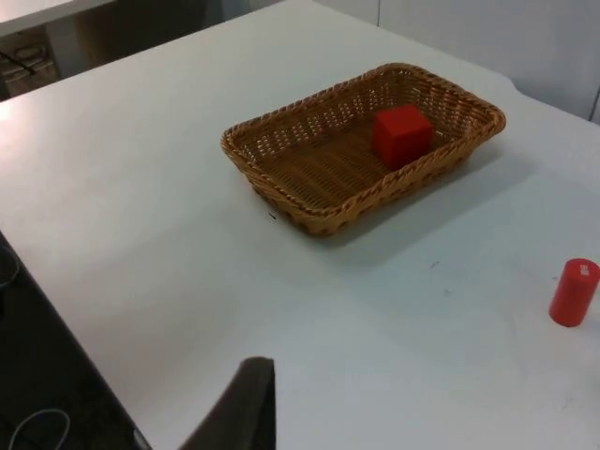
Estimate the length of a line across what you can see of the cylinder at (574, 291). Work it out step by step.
Real span ≈ 6.4 cm
Edges: (561, 324), (588, 259)
Apparent span = √((588 − 561)² + (324 − 259)²) = 70 px
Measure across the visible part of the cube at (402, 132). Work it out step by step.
Real span ≈ 7.2 cm
Edges: (373, 148), (428, 119)
Apparent span = √((428 − 373)² + (148 − 119)²) = 62 px
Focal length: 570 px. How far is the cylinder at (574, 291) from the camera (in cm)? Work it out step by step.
Distance = focal length × real span ÷ apparent span = 570 × 6.4 ÷ 70 = 52.1 cm
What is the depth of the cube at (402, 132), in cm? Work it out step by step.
Distance = focal length × real span ÷ apparent span = 570 × 7.2 ÷ 62 = 66.2 cm
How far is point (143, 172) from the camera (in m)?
0.710
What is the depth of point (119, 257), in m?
0.599
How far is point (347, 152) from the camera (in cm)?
70.0
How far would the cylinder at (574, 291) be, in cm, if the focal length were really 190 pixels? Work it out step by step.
Distance = focal length × real span ÷ apparent span = 190 × 6.4 ÷ 70 = 17.4 cm
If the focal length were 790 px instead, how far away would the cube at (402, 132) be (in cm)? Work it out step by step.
Distance = focal length × real span ÷ apparent span = 790 × 7.2 ÷ 62 = 91.7 cm
